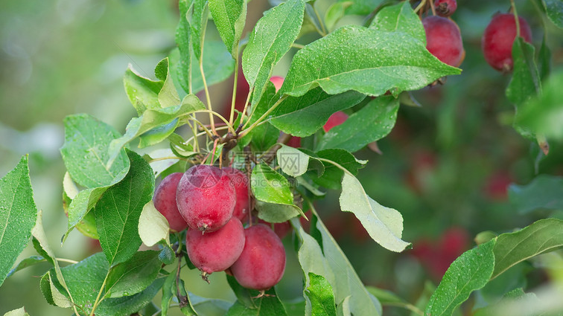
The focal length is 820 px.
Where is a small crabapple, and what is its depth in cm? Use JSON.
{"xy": [205, 198], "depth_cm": 37.6}
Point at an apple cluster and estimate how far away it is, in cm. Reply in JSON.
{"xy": [220, 225], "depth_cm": 38.6}
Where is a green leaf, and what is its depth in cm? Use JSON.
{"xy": [364, 63], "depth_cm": 37.5}
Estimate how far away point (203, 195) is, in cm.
37.6
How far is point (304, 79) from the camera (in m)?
0.38
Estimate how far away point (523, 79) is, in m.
0.47
